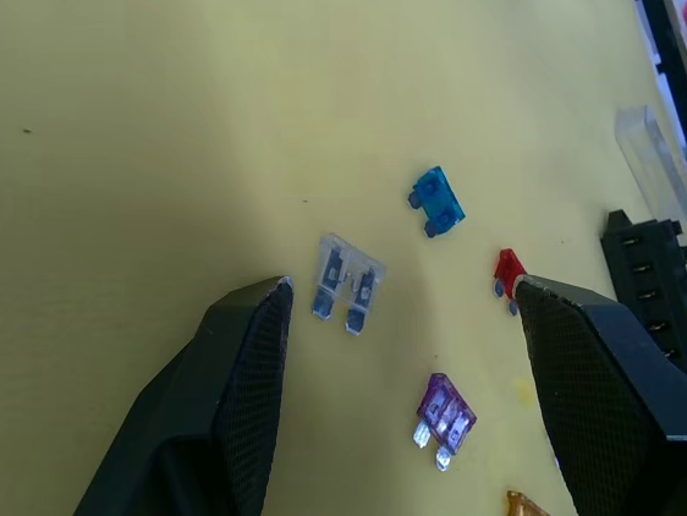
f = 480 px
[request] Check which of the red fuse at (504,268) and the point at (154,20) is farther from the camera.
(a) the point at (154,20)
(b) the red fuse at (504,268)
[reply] b
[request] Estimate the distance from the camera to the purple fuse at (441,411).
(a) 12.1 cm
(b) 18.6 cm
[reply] a
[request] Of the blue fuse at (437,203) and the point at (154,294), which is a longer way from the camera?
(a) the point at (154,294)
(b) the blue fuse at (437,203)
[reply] b
